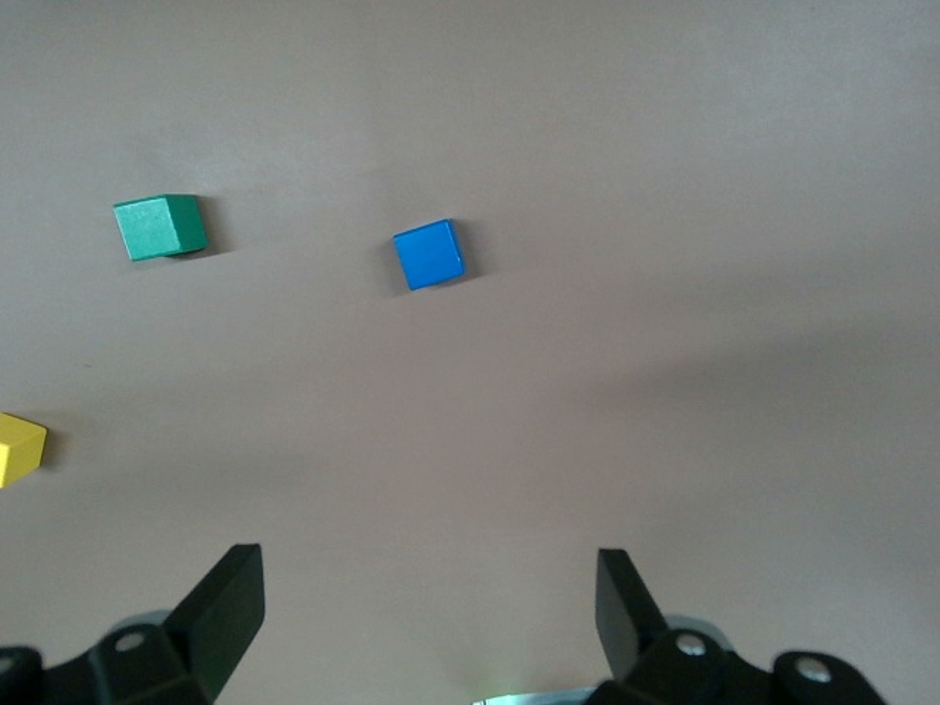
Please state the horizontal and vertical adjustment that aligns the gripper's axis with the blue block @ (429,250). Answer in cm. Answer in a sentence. Aligning the claw with the blue block @ (429,250) in the gripper's own frame takes 2.4 centimetres to the left and 11.1 centimetres up.
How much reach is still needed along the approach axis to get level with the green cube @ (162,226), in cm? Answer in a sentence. The axial distance from the jaws to the green cube @ (162,226) is 34.3 centimetres.
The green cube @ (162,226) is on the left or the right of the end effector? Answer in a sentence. In the photo, the green cube @ (162,226) is found to the left of the gripper.
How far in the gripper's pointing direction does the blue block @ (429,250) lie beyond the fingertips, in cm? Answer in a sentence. Along the gripper's pointing direction, the blue block @ (429,250) lies ahead of the fingertips by 34.7 centimetres.
